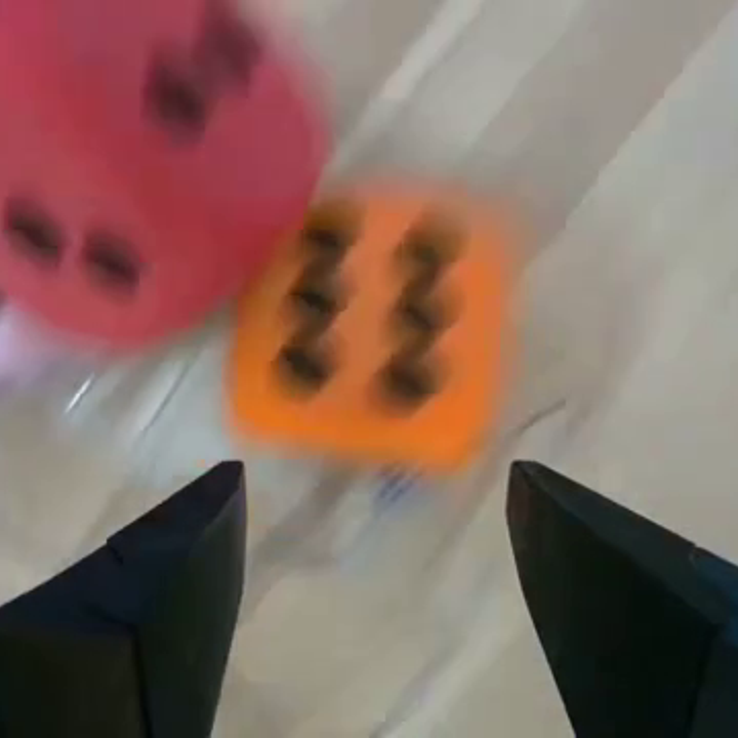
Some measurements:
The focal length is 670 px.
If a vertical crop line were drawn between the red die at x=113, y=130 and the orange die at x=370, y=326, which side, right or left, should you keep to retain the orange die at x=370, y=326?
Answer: right
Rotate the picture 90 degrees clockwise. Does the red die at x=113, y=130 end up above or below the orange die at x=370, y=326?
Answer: above
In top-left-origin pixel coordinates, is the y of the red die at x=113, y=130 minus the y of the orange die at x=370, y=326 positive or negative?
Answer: negative
